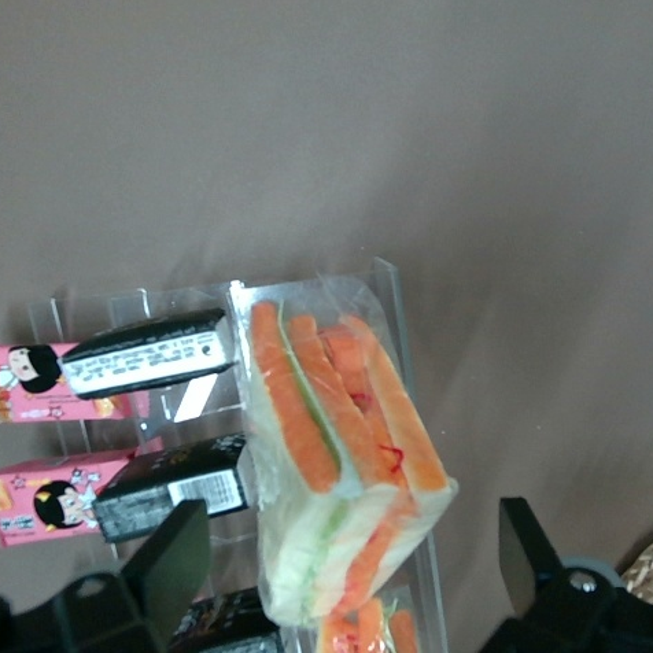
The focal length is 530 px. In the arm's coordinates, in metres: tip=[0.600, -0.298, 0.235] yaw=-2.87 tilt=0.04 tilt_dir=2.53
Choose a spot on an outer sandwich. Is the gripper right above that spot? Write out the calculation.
Outer sandwich: pixel (338, 447)
Going straight down, the gripper lands at: (358, 505)
Error right in the picture ≈ -0.004 m
Error up in the picture ≈ 0.018 m
Picture right, in the arm's axes = (cos(yaw), sin(yaw)) = (cos(-2.87), sin(-2.87)) = (-0.963, -0.268)
Picture up, in the arm's axes = (-sin(yaw), cos(yaw)) = (0.268, -0.963)
Move = error right · picture right + error up · picture up = -0.004 · (-0.963, -0.268) + 0.018 · (0.268, -0.963) = (0.009, -0.016) m
Goal = tip + move = (0.600, -0.298) + (0.009, -0.016) = (0.609, -0.314) m
Length of the move = √(0.009² + (-0.016)²) = 0.018 m
Lined up (within 0.02 m)? 0.018 < 0.02, so yes
